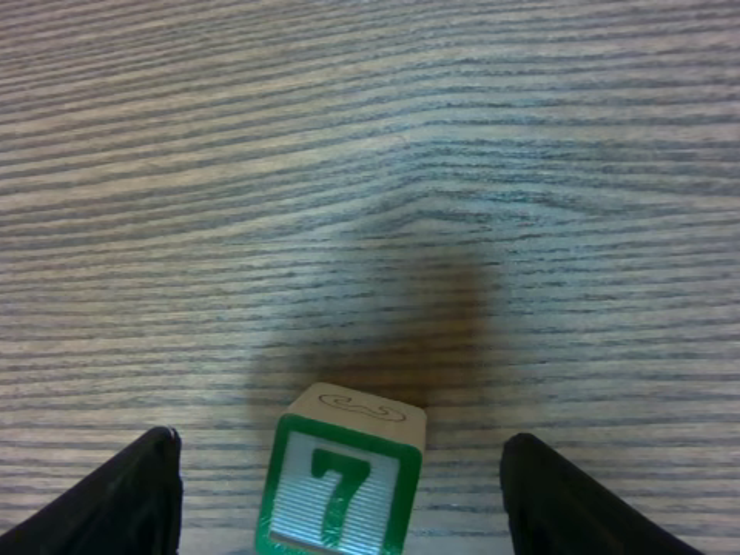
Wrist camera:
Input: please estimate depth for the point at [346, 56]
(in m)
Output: 0.129m.
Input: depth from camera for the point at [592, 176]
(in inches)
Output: 4.8in.
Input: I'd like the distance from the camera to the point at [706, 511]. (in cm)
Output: 11.7cm.
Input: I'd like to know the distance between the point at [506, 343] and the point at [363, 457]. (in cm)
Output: 4.8cm.
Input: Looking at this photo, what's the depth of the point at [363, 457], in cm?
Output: 9.6cm.
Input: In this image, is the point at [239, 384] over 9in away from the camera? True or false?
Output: False.
